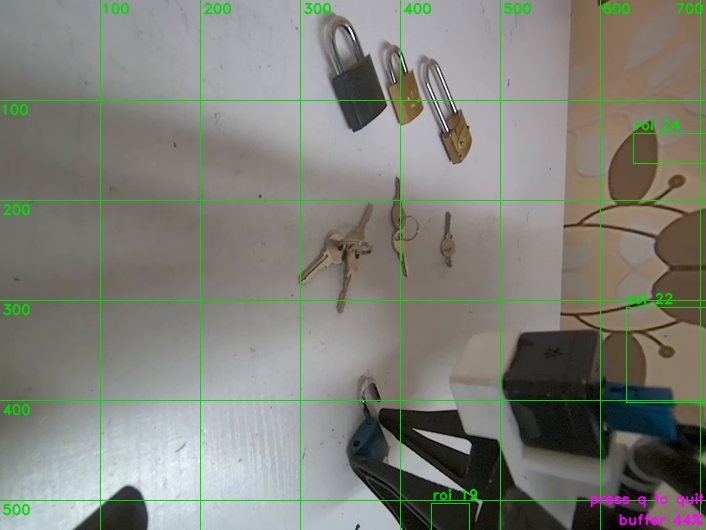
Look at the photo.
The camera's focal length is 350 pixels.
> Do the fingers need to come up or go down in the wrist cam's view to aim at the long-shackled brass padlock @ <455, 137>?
up
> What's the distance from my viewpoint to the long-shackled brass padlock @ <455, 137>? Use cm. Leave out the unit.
27.9
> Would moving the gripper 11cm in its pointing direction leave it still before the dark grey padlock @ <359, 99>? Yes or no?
Yes.
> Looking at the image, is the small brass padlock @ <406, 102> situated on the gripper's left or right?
right
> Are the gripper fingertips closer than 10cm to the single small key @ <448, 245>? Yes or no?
No.
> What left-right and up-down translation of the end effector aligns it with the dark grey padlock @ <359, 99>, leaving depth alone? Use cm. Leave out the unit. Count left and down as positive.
(-2.2, -9.7)
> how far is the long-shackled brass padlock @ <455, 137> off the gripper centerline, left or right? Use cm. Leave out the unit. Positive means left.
-10.7
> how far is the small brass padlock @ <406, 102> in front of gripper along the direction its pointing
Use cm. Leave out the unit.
20.4
